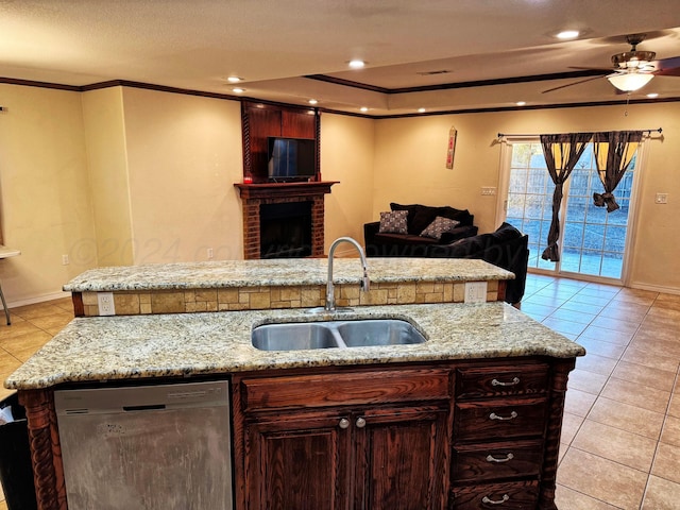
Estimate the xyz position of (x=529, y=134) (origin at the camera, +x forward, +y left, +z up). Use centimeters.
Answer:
(677, -272, 173)

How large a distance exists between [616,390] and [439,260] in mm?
1815

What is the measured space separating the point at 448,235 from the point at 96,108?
188 inches

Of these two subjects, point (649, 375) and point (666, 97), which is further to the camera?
point (666, 97)

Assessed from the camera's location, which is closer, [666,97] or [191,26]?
[191,26]

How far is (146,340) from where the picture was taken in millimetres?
1845

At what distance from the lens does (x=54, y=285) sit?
534 centimetres

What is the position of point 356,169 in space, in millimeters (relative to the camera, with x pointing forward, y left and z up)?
(8016, -280, 1453)

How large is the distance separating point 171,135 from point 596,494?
5.00m

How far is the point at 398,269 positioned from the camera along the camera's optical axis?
250 cm

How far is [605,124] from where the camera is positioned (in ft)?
20.4

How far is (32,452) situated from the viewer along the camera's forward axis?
1585 mm

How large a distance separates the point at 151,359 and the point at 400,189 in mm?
6889

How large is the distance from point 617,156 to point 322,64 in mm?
4418

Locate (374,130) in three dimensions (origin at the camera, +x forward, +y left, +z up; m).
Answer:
(8.30, -0.61, 2.20)

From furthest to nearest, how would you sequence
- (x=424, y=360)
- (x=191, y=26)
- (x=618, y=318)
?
1. (x=618, y=318)
2. (x=191, y=26)
3. (x=424, y=360)

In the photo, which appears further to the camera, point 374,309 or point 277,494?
point 374,309

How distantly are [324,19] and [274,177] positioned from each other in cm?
384

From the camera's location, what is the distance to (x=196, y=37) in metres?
2.90

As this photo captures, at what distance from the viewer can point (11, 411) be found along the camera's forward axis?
1.85m

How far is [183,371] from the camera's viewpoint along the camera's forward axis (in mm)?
1604

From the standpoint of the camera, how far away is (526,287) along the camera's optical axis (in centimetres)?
632

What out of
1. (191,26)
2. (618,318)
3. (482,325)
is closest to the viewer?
(482,325)
